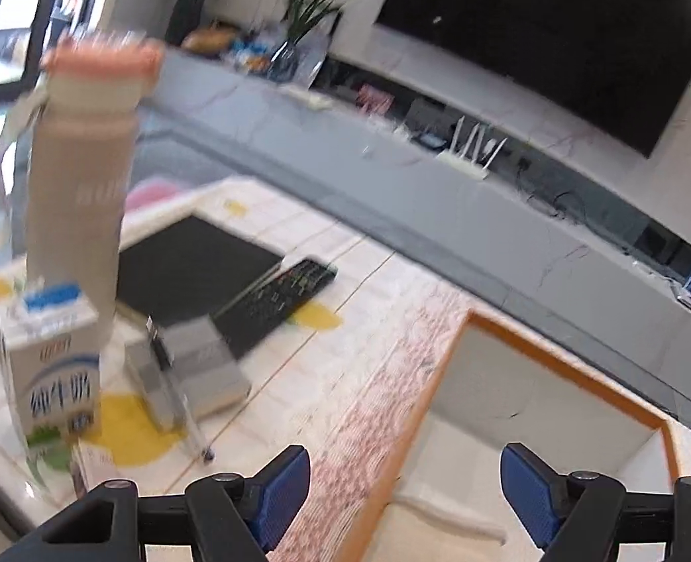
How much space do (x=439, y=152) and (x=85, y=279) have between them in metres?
1.60

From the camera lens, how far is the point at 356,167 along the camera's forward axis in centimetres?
183.1

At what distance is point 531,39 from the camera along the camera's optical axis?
1.53 meters

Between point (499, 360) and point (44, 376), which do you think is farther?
point (499, 360)

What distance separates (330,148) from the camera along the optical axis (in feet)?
6.07

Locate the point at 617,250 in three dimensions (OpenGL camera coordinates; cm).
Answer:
(100.2, 13.4, -164.3)

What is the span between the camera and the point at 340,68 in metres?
1.97

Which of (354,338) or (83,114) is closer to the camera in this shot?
(83,114)

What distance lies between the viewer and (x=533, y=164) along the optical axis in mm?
1769

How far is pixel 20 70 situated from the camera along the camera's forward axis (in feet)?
5.80

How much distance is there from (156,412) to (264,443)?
82mm

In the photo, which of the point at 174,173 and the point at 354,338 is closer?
the point at 354,338

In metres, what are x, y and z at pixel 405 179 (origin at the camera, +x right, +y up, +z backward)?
(0.213, 0.370, -1.768)

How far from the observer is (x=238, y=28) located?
2071mm

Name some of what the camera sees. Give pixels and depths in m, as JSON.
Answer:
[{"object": "cream cloth", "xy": [450, 517], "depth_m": 0.325}, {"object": "milk carton", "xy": [49, 365], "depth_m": 0.233}]

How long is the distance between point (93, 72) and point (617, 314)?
1.75 meters

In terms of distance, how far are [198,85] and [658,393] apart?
223.0 centimetres

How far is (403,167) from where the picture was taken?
5.759 ft
